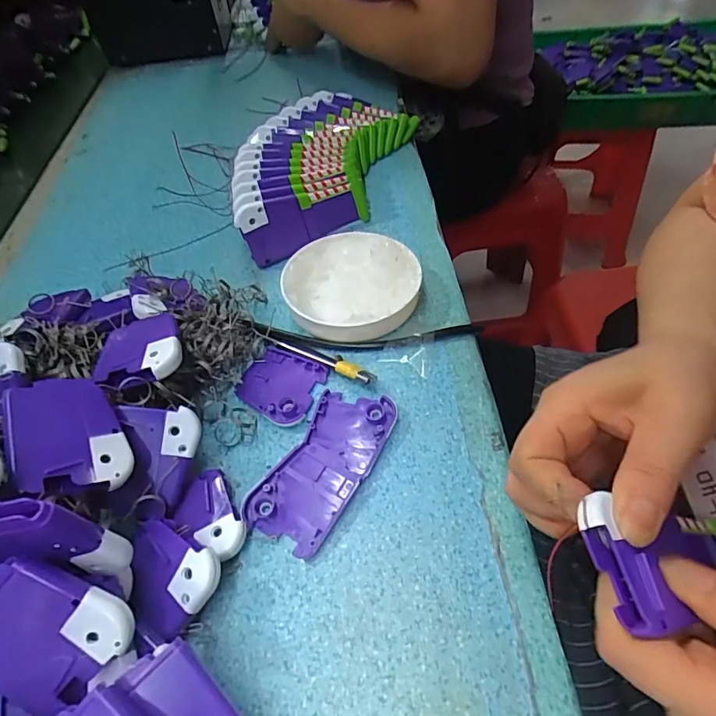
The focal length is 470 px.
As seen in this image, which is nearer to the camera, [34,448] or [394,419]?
[34,448]

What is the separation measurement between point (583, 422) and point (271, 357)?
0.219 metres

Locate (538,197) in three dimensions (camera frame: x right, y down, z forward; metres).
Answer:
(0.332, -0.295, 0.867)

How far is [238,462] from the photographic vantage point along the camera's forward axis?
0.307 meters

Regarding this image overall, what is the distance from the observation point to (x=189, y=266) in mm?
426

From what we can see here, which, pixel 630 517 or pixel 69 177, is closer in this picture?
pixel 630 517

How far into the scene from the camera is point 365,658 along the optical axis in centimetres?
23.3

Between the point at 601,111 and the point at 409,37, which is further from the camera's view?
the point at 601,111

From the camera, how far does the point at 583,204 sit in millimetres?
1620

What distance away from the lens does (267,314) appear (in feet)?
1.262

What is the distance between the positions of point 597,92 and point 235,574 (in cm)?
117.3

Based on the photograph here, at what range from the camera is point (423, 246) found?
0.419 meters

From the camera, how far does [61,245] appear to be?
476 mm

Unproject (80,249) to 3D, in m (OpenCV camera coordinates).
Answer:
(-0.271, -0.107, 0.462)

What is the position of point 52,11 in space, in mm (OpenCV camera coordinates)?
(-570, -647, 880)

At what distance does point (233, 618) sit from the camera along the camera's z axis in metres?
0.249

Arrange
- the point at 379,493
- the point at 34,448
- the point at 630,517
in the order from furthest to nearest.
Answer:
the point at 379,493 → the point at 34,448 → the point at 630,517

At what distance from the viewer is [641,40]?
44.24 inches

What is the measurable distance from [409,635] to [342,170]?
0.378m

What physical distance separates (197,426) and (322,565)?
0.107 meters

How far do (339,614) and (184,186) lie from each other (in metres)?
0.441

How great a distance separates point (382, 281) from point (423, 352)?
6.6 cm

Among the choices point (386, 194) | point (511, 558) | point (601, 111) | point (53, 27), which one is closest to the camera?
point (511, 558)
